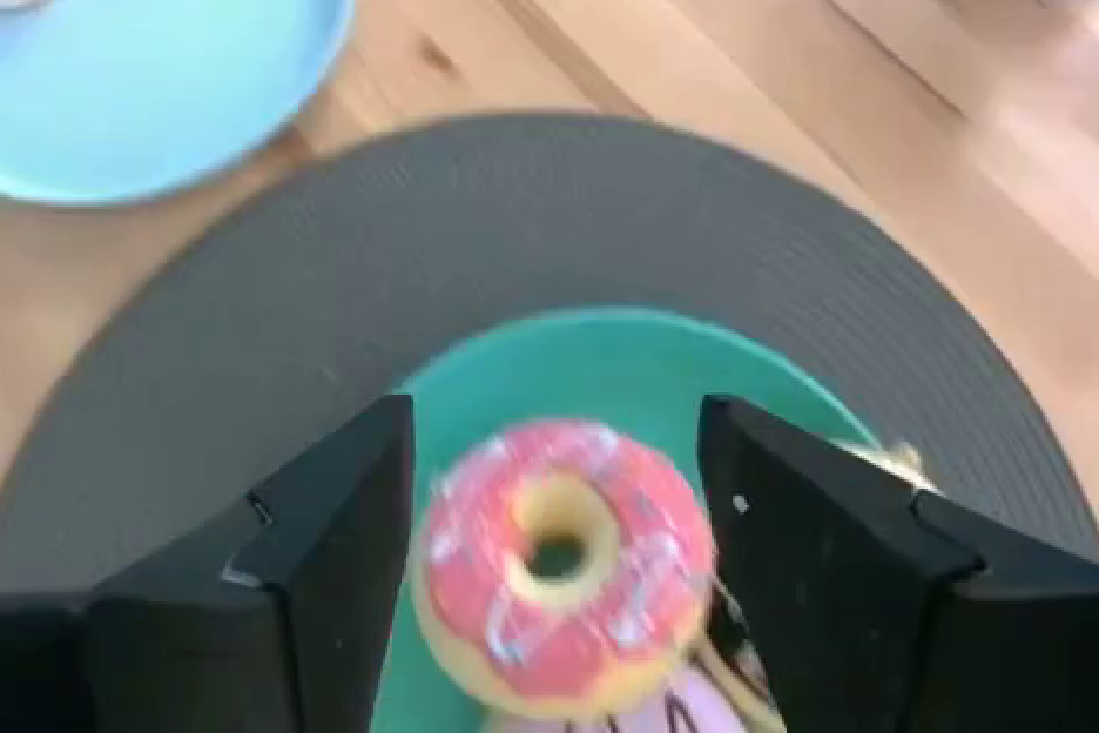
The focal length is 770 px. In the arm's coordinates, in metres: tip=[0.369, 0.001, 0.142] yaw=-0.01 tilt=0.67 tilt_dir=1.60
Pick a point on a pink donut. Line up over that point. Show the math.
Pink donut: pixel (562, 553)
Going straight down, the gripper lands at: (550, 493)
Error right in the image ≈ 0.003 m
Error up in the image ≈ -0.016 m
Image right, in the arm's axes = (cos(yaw), sin(yaw)) = (cos(-0.01), sin(-0.01)) = (1.000, -0.010)
Image up, in the arm's axes = (-sin(yaw), cos(yaw)) = (0.010, 1.000)
Move = error right * image right + error up * image up = 0.003 * (1.000, -0.010) + (-0.016) * (0.010, 1.000) = (0.003, -0.016) m
Target = tip + move = (0.369, 0.001) + (0.003, -0.016) = (0.372, -0.015) m
Length of the move = sqrt(0.003^2 + (-0.016)^2) = 0.016 m
Lined up to begin with (within 0.02 m)? 0.016 < 0.02, so yes
